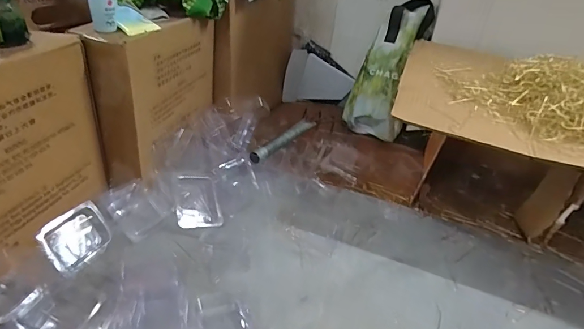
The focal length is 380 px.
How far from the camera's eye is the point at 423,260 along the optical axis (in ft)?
2.008

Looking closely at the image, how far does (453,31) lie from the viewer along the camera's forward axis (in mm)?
836

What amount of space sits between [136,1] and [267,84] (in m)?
0.409

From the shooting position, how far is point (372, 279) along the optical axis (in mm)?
565

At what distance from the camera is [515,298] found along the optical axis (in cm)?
57.7

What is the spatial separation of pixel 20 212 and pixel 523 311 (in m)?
0.676

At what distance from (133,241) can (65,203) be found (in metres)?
0.136

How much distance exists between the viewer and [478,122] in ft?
1.878

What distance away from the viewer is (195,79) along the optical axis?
2.387 ft

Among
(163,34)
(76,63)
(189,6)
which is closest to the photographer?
(76,63)

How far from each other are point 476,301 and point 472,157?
0.428 m

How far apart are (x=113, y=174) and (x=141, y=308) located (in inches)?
9.91

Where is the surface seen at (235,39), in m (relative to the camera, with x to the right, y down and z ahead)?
(-0.120, -0.259, 0.774)

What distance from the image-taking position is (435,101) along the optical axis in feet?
1.966

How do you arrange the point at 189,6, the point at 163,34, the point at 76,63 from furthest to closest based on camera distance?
the point at 189,6 > the point at 163,34 > the point at 76,63

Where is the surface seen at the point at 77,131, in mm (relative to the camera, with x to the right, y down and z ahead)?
(-322, -50, 538)

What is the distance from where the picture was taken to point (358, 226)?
65.9cm

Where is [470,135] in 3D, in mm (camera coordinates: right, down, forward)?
(234, -40, 546)

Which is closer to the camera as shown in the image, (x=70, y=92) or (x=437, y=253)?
(x=70, y=92)

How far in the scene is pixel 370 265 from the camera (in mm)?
589

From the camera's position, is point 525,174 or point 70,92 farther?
point 525,174

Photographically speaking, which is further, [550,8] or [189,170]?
[550,8]

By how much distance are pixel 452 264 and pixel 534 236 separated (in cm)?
17.2
